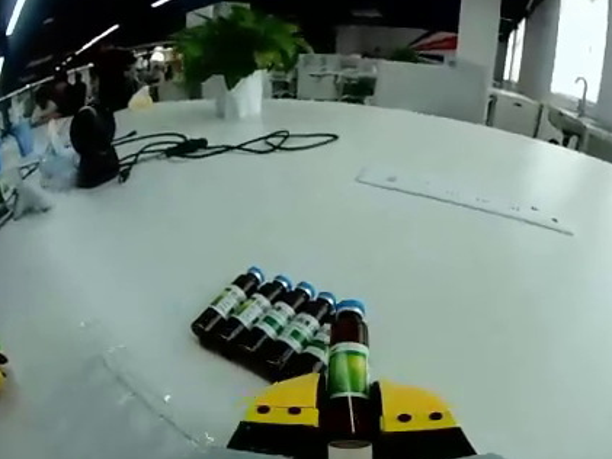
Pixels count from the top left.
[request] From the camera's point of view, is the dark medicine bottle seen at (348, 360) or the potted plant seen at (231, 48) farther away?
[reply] potted plant
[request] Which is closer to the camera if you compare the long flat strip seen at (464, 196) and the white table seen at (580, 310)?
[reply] white table
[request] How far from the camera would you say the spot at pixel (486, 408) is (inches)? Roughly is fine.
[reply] 5
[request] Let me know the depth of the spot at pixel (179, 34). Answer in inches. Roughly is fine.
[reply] 26
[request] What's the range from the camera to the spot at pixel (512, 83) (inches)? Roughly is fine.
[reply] 166
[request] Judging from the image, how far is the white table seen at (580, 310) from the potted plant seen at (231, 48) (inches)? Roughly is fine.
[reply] 32
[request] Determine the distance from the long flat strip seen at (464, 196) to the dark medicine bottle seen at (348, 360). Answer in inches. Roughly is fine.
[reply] 13
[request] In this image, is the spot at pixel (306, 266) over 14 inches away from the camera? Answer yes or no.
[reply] no
